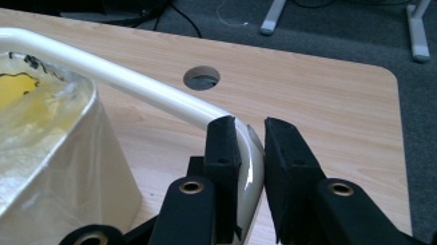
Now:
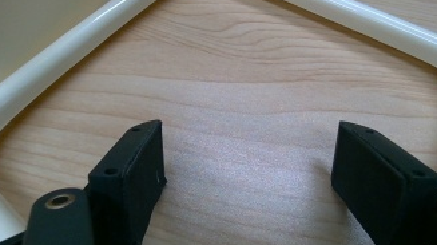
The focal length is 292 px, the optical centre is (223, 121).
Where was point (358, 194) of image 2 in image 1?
on the gripper
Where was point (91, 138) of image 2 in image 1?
out of view
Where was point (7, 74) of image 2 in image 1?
out of view
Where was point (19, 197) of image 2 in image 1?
out of view
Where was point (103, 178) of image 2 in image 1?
on the gripper
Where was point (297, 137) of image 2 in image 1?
out of view
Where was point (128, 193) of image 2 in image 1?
on the gripper
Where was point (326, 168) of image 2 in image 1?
out of view
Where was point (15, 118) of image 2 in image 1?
out of view
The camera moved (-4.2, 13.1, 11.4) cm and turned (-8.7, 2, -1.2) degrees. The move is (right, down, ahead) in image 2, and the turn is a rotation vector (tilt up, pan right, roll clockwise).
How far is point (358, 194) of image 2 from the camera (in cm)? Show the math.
Match in image 1: it moves with the camera, so can't triangulate
Estimated depth ≈ 7.9 cm
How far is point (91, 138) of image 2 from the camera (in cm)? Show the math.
Match in image 1: out of view, so can't triangulate
Estimated depth ≈ 11.4 cm
